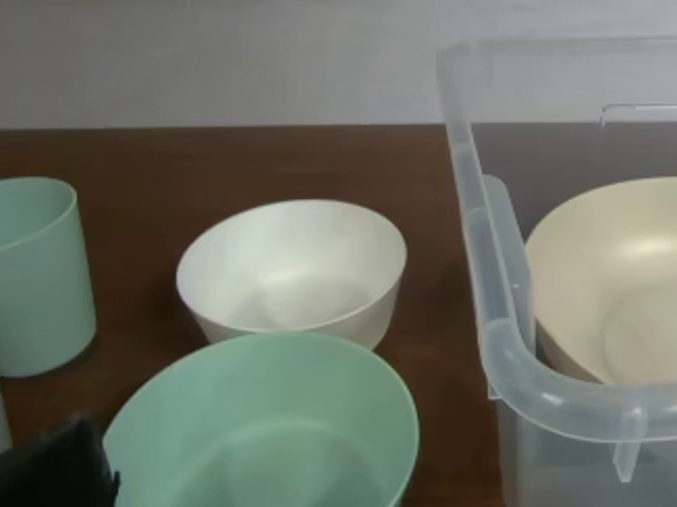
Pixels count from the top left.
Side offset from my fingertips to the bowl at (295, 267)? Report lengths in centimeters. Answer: left: 8.6 centimeters
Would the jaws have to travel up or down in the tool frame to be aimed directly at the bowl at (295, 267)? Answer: down
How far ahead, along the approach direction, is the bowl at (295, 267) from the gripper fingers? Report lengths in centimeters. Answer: ~27.7 centimeters
